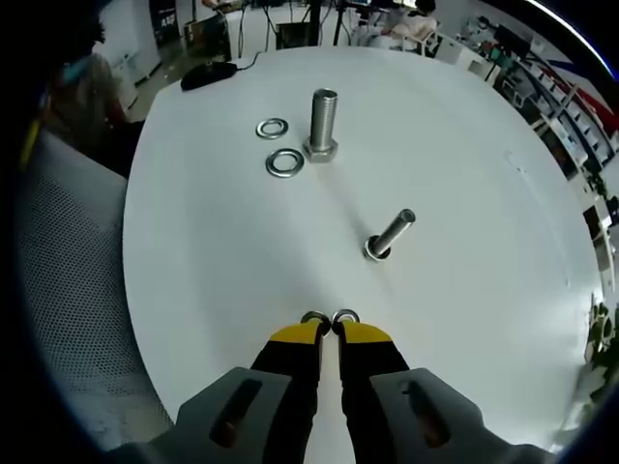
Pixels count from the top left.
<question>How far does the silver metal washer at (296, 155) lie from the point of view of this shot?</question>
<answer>About 0.184 m.</answer>
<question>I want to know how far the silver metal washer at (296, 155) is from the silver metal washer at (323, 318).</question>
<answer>About 0.144 m.</answer>
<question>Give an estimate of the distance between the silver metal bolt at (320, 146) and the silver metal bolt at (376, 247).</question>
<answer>About 0.101 m.</answer>
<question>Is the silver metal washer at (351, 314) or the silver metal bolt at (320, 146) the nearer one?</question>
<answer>The silver metal washer.</answer>
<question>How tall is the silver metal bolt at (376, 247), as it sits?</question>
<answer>About 0.060 m.</answer>
